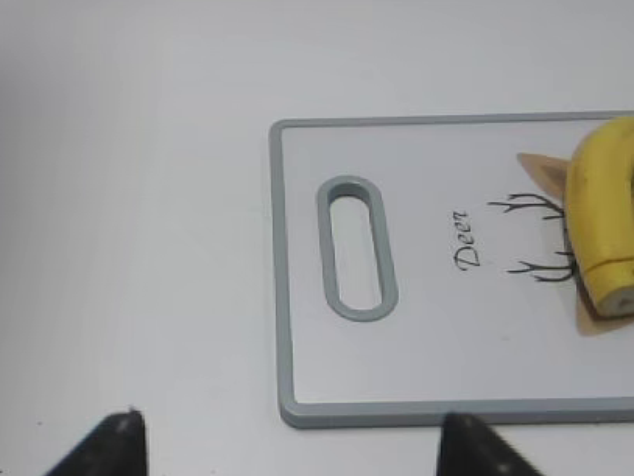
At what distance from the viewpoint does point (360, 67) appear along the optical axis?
0.573 m

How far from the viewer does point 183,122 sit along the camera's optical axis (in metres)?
0.525

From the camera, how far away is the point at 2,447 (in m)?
0.359

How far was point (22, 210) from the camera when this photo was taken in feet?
1.519

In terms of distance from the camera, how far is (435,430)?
378 mm

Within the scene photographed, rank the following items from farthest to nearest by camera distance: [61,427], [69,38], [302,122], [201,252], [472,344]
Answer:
[69,38], [302,122], [201,252], [472,344], [61,427]

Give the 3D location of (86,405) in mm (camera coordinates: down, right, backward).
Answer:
(84, -116, -376)

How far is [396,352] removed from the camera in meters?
0.401

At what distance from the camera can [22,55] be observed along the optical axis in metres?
0.569

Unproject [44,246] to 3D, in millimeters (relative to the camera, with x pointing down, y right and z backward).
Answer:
(5, -161, -445)

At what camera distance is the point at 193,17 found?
0.611 m

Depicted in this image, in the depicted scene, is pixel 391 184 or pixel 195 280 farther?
pixel 391 184

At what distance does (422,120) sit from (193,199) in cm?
16.5

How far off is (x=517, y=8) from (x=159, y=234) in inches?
14.11

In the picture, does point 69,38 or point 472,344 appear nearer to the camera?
point 472,344

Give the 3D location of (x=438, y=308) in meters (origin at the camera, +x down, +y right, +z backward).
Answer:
(0.039, 0.066, -0.420)

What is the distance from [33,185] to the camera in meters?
0.478

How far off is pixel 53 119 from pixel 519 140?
1.032 ft

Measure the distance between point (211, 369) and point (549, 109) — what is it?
308mm

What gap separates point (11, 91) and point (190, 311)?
0.241 meters

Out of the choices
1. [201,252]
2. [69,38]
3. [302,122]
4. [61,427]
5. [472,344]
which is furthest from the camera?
[69,38]

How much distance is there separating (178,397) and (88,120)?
23.2 cm

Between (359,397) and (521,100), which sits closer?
(359,397)
